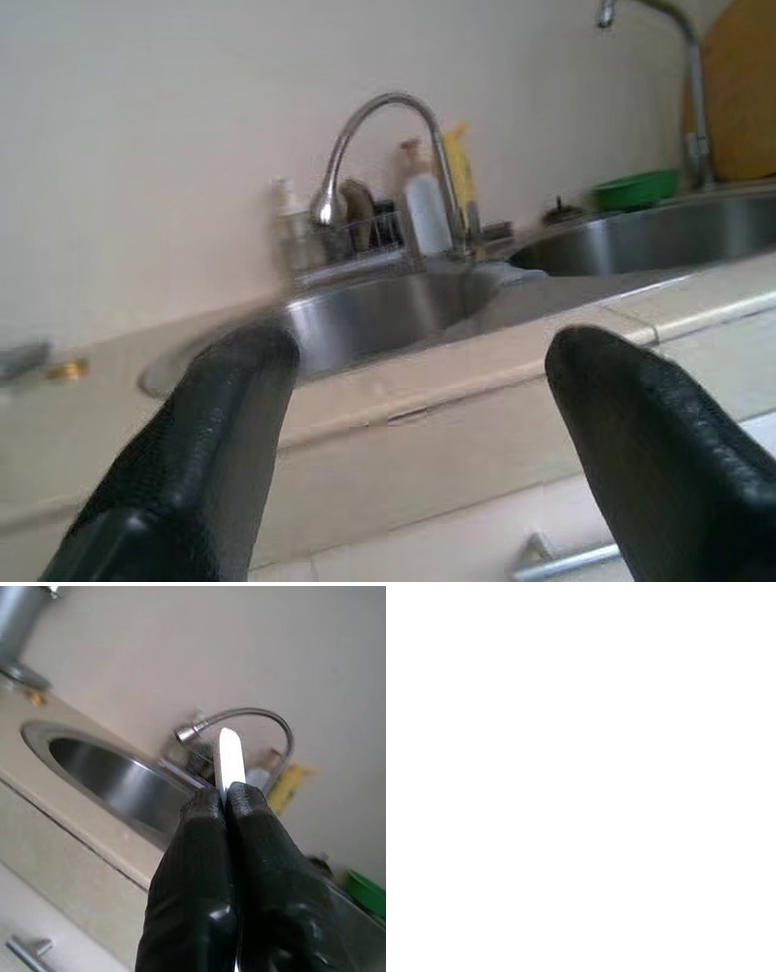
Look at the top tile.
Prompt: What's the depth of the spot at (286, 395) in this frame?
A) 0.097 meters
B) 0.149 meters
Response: A)

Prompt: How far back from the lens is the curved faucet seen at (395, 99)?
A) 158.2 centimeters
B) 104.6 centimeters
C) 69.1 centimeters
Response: C)

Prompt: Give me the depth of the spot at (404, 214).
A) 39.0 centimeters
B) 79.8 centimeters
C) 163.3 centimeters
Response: B)

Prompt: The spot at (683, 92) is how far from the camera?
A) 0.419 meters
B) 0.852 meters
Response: B)

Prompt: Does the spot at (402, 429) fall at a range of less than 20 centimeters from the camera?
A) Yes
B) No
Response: B)

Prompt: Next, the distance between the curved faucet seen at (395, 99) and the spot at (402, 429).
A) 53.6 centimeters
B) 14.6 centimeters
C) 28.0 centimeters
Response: A)

